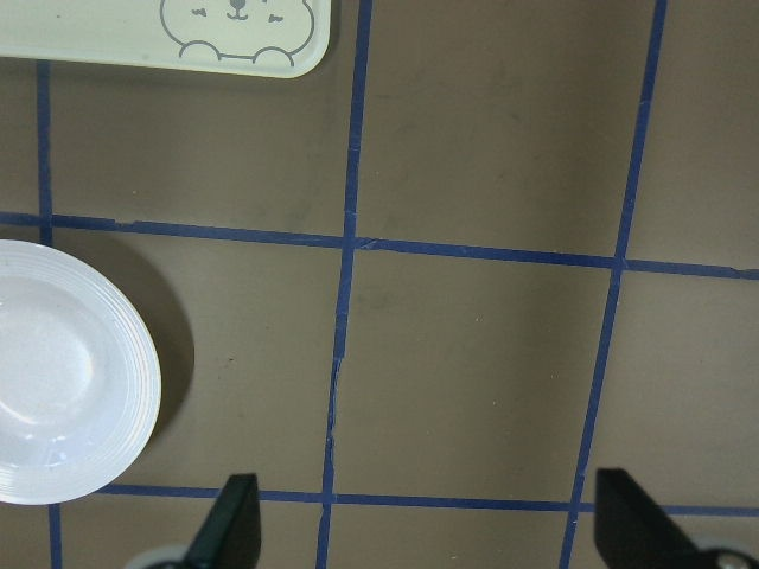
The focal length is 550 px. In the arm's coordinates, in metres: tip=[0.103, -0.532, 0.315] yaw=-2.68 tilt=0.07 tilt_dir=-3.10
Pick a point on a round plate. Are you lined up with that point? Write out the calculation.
Round plate: at (80, 373)
Where the gripper would land: (371, 299)
Gap right in the image ≈ -0.251 m
Gap up in the image ≈ -0.056 m
Image right, in the arm's axes = (cos(yaw), sin(yaw)) = (cos(-2.68), sin(-2.68)) = (-0.895, -0.445)
Image up, in the arm's axes = (-sin(yaw), cos(yaw)) = (0.445, -0.895)
Move = gap right × image right + gap up × image up = -0.251 × (-0.895, -0.445) + (-0.056) × (0.445, -0.895) = (0.200, 0.162) m
New position = tip + move = (0.103, -0.532) + (0.200, 0.162) = (0.303, -0.370) m
Length of the move = √(0.200² + 0.162²) = 0.257 m
Lined up (within 0.02 m)? 0.257 ≥ 0.02, so no
